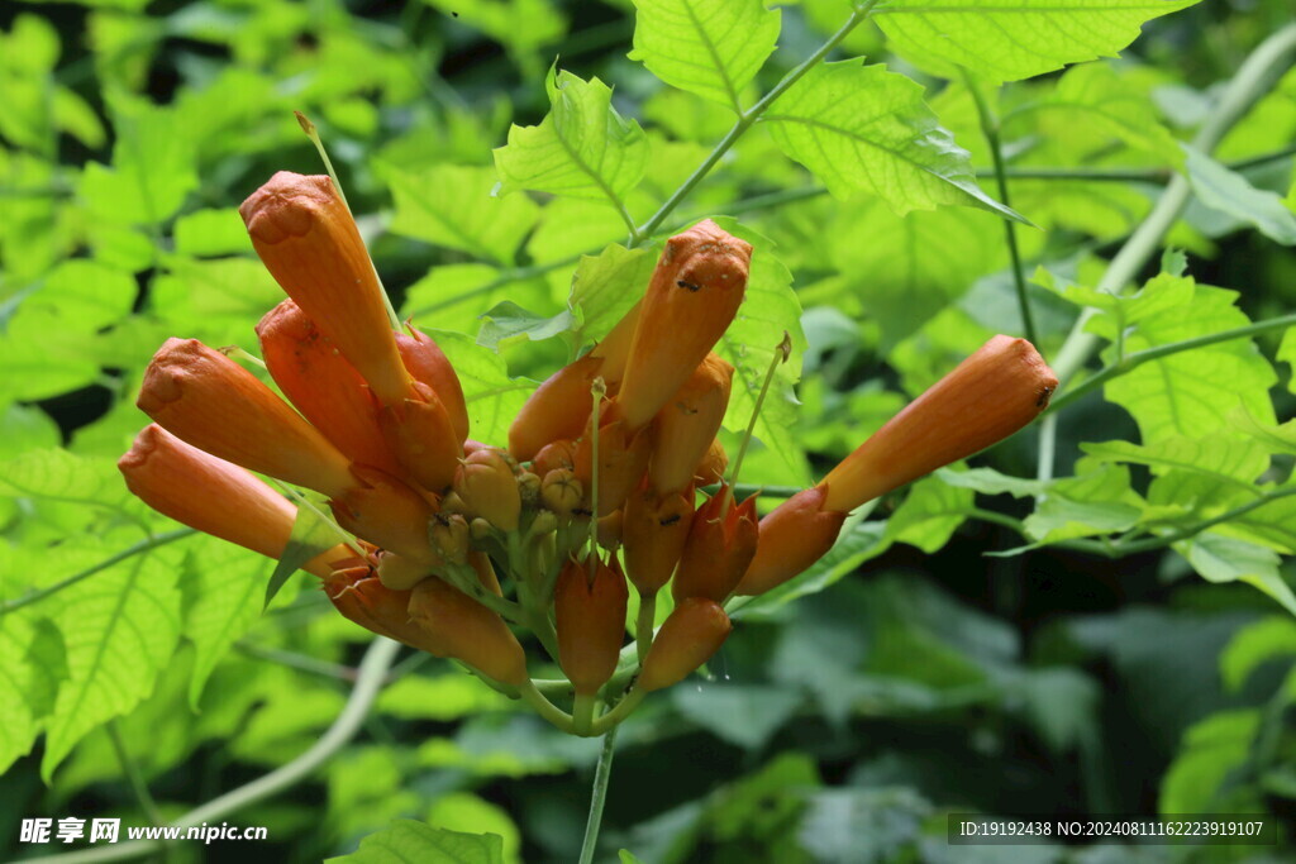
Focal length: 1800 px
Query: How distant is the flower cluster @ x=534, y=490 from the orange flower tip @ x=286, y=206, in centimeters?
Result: 6.6 cm
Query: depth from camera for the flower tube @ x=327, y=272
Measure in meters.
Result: 0.302 m
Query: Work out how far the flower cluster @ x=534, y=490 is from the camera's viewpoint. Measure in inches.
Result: 12.6 in
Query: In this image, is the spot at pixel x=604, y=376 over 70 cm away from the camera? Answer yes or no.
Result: no
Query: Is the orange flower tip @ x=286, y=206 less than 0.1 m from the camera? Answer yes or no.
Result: no
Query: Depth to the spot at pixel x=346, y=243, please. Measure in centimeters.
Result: 30.4 cm
